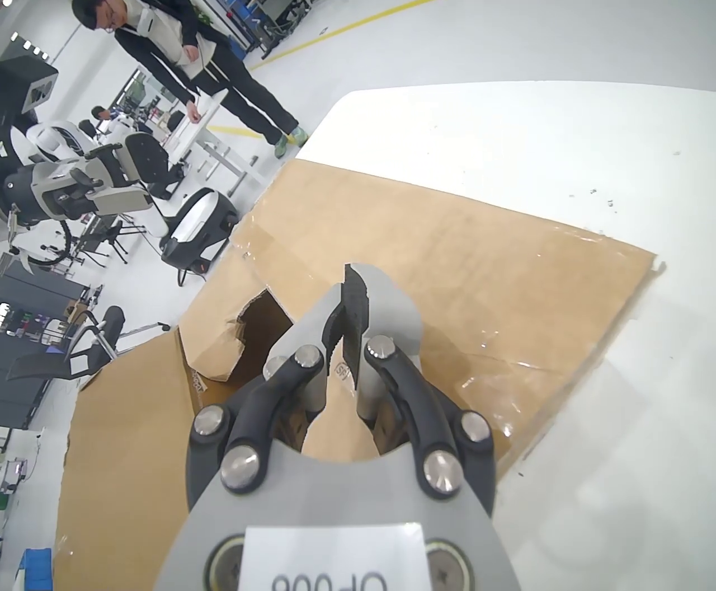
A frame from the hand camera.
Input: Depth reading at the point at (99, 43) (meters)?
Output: 4.58 meters
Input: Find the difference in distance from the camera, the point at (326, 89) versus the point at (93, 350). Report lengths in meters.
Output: 0.65 meters
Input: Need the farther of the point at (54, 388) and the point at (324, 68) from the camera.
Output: the point at (54, 388)
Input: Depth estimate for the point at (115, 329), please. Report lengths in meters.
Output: 1.61 meters
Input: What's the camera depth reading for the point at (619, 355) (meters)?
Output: 0.19 meters
